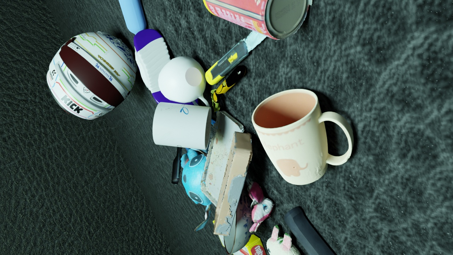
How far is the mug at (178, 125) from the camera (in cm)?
64.4
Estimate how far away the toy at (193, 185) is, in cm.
83.5
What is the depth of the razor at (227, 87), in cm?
57.1
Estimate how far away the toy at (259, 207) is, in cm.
64.0
